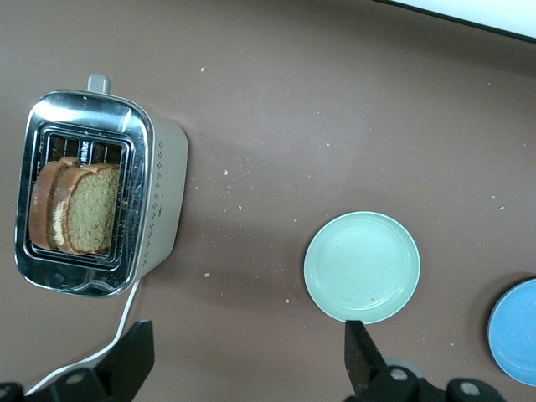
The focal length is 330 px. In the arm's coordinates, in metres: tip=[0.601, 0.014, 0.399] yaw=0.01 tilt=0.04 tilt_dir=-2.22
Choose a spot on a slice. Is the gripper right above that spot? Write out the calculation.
Slice: pixel (86, 190)
Going straight down, the gripper lands at: (270, 212)
Error right in the image ≈ -0.199 m
Error up in the image ≈ 0.057 m
Image right, in the arm's axes = (cos(yaw), sin(yaw)) = (cos(0.01), sin(0.01)) = (1.000, 0.010)
Image up, in the arm's axes = (-sin(yaw), cos(yaw)) = (-0.010, 1.000)
Move = error right × image right + error up × image up = -0.199 × (1.000, 0.010) + 0.057 × (-0.010, 1.000) = (-0.200, 0.055) m
Target = tip + move = (0.601, 0.014) + (-0.200, 0.055) = (0.401, 0.069) m
Length of the move = √((-0.200)² + 0.055²) = 0.207 m
Lined up (within 0.02 m)? 0.207 ≥ 0.02, so no
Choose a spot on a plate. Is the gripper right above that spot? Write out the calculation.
Plate: pixel (362, 265)
Going straight down, the gripper lands at: (270, 212)
Error right in the image ≈ 0.159 m
Error up in the image ≈ -0.096 m
Image right, in the arm's axes = (cos(yaw), sin(yaw)) = (cos(0.01), sin(0.01)) = (1.000, 0.010)
Image up, in the arm's axes = (-sin(yaw), cos(yaw)) = (-0.010, 1.000)
Move = error right × image right + error up × image up = 0.159 × (1.000, 0.010) + (-0.096) × (-0.010, 1.000) = (0.160, -0.094) m
Target = tip + move = (0.601, 0.014) + (0.160, -0.094) = (0.761, -0.080) m
Length of the move = √(0.160² + (-0.094)²) = 0.186 m
Lined up (within 0.02 m)? 0.186 ≥ 0.02, so no
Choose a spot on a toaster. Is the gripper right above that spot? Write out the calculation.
Toaster: pixel (94, 126)
Going straight down, the gripper lands at: (270, 212)
Error right in the image ≈ -0.200 m
Error up in the image ≈ 0.131 m
Image right, in the arm's axes = (cos(yaw), sin(yaw)) = (cos(0.01), sin(0.01)) = (1.000, 0.010)
Image up, in the arm's axes = (-sin(yaw), cos(yaw)) = (-0.010, 1.000)
Move = error right × image right + error up × image up = -0.200 × (1.000, 0.010) + 0.131 × (-0.010, 1.000) = (-0.201, 0.129) m
Target = tip + move = (0.601, 0.014) + (-0.201, 0.129) = (0.400, 0.143) m
Length of the move = √((-0.201)² + 0.129²) = 0.239 m
Lined up (within 0.02 m)? 0.239 ≥ 0.02, so no
